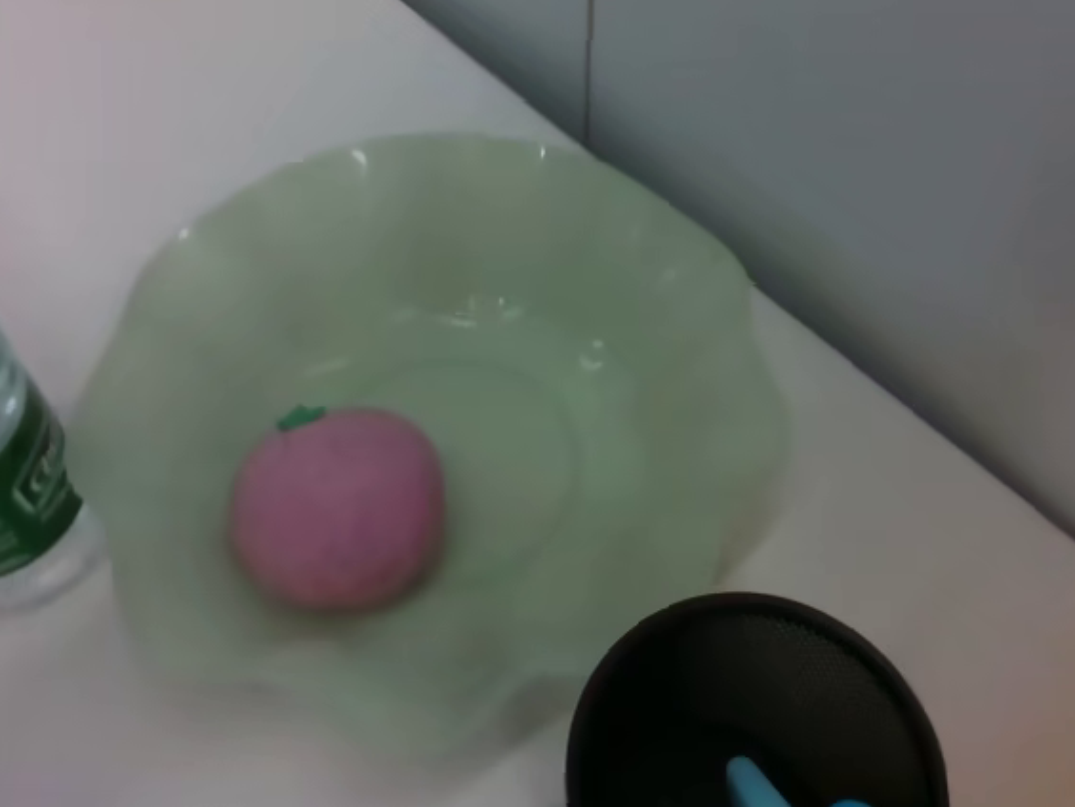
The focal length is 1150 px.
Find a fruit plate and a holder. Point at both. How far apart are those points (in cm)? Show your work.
Fruit plate: at (662, 336), depth: about 40.2 cm
Holder: at (759, 718), depth: about 28.7 cm
Offset across the image: about 10.0 cm
Depth offset = 40.2 - 28.7 = 11.5 cm
Total distance = sqrt(offset across the image^2 + depth offset^2) = sqrt(10.0^2 + 11.5^2) = 15.2 cm
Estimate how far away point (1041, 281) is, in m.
0.360
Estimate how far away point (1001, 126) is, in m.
0.339
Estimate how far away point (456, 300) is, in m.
0.432
